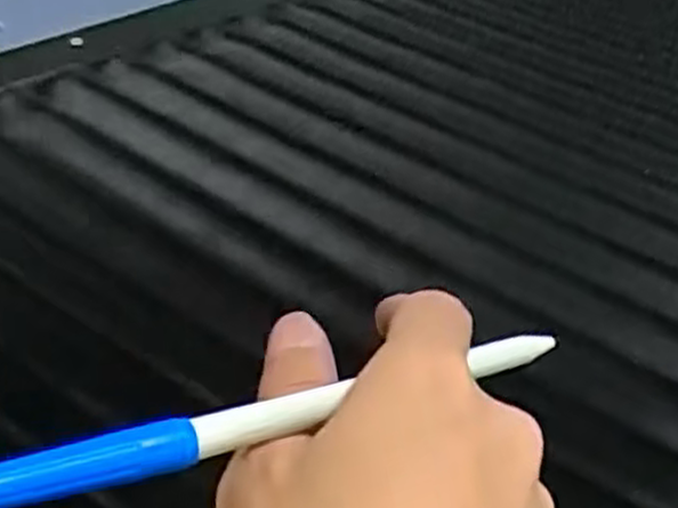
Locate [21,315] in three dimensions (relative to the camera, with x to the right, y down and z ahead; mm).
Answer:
(-123, 24, 355)

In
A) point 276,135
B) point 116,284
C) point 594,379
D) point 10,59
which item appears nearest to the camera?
point 594,379

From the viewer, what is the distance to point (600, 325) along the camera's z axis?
1.215 ft

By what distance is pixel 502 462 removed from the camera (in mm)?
202

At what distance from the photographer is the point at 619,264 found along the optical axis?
0.411 metres

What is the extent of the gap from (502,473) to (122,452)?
0.083 meters

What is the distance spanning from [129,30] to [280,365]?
1.277ft

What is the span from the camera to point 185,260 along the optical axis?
0.401m

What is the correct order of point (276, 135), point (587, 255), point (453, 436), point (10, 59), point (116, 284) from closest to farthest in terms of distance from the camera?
point (453, 436) < point (116, 284) < point (587, 255) < point (276, 135) < point (10, 59)

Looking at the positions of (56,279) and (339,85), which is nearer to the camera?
(56,279)

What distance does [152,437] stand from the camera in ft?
0.645

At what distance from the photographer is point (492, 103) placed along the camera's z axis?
527 mm

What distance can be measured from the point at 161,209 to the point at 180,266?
1.80 inches

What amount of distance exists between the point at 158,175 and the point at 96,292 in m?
0.102

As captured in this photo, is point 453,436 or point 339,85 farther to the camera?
point 339,85

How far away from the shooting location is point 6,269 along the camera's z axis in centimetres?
37.3

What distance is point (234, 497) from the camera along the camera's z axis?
0.679 feet

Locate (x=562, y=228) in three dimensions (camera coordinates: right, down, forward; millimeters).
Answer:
(105, -12, 425)

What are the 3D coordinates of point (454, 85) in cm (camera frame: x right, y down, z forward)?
(6.9, -10.1, 54.2)

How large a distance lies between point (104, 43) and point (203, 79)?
0.257 ft

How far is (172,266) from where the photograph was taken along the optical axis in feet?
1.299

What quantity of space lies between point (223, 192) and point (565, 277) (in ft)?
0.567

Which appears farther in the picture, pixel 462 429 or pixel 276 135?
pixel 276 135
